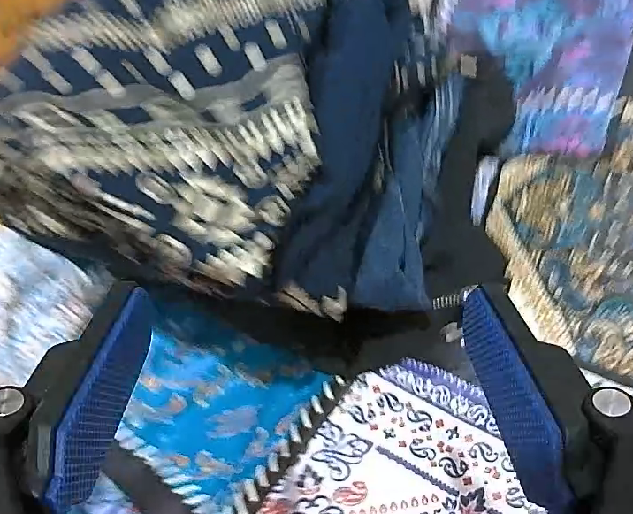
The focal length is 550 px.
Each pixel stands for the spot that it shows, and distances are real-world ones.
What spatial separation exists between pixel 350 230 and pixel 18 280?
0.272 metres

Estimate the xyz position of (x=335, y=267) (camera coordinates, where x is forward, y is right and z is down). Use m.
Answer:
(0.219, 0.008, 0.004)

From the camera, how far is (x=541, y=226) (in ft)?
0.927

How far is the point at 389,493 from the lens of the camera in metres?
0.226

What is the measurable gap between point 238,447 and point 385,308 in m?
0.129

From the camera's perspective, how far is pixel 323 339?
279 mm

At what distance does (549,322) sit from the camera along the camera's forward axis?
258 millimetres

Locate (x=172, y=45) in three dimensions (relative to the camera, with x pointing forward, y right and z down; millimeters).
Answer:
(229, -66, -95)

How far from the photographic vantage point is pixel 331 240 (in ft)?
0.710

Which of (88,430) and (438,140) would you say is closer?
(88,430)

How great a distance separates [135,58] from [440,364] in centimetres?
19.8

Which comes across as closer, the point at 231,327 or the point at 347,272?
the point at 347,272

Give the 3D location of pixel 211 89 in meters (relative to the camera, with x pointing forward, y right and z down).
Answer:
(0.224, -0.045, -0.071)

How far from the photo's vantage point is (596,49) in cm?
31.6

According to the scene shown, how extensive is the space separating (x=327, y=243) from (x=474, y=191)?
139mm

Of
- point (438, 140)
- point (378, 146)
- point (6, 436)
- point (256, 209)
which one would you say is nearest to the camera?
point (6, 436)

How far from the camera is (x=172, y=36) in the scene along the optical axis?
231 mm

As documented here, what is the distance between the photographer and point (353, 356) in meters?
0.269

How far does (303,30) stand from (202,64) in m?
0.054

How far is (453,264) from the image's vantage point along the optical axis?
0.874 feet

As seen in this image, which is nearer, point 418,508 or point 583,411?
point 583,411

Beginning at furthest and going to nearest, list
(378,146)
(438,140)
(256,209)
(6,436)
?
(438,140) → (378,146) → (256,209) → (6,436)

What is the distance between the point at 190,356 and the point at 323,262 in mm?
151
